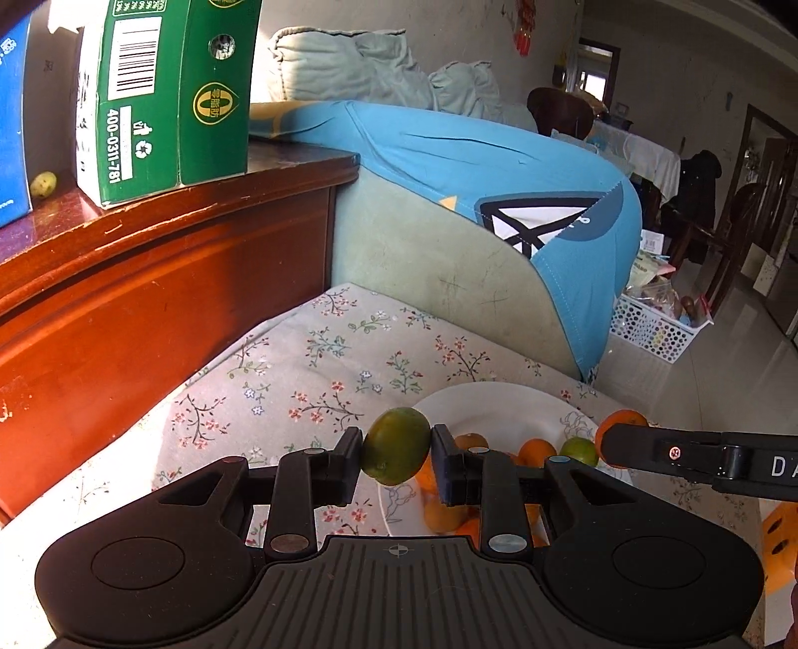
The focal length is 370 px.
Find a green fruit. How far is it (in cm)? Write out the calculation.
Location: (394, 449)
Endpoints: (378, 482), (414, 409)
Apparent span = √((414 - 378)² + (482 - 409)²) = 81 px
Actual span ≈ 3.3 cm
Depth = focal length · actual span / apparent span = 370 · 3.3 / 81 = 15.1 cm
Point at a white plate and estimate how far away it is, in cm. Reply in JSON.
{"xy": [508, 413], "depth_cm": 30.6}
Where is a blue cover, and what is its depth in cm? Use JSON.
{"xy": [544, 194], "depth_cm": 29.2}
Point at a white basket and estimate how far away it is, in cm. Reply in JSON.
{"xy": [647, 327], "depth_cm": 103.1}
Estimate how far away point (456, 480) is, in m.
0.104
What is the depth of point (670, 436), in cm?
11.4
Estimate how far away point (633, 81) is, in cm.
283.9
